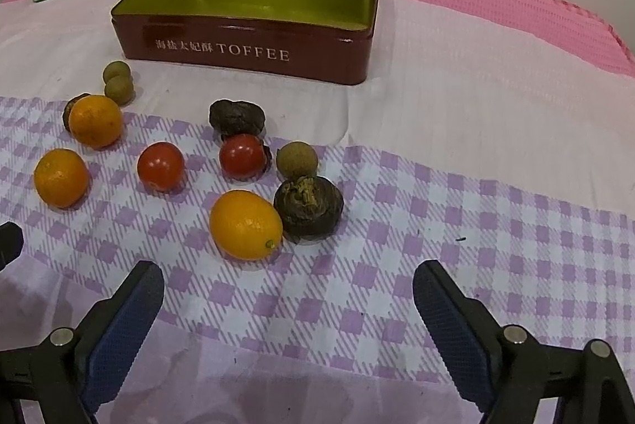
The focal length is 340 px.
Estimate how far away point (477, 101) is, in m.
0.259
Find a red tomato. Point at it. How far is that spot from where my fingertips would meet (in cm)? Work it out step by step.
Where the fingertips would meet: pixel (292, 266), depth ≈ 12.9 cm
Red tomato: pixel (160, 164), depth ≈ 20.0 cm
Ahead = object depth - fingertip depth = 20.0 - 12.9 = 7.1 cm
Right of the fingertips ≈ -8.0 cm
Down from the fingertips ≈ -4.0 cm
Distance = √(ahead² + right² + down²) = √(7.1² + (-8.0)² + (-4.0)²) = 11.4 cm
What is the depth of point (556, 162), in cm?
22.4
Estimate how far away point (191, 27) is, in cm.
25.0
